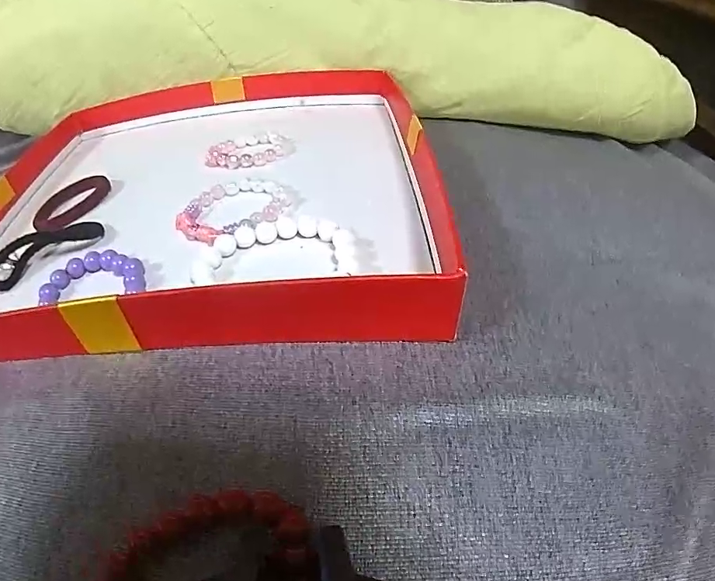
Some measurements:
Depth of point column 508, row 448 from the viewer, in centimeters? 13.8 centimeters
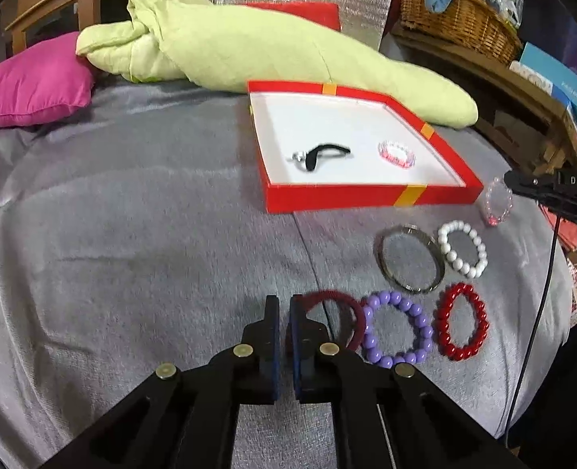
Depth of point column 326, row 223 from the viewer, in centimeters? 19.7 centimeters
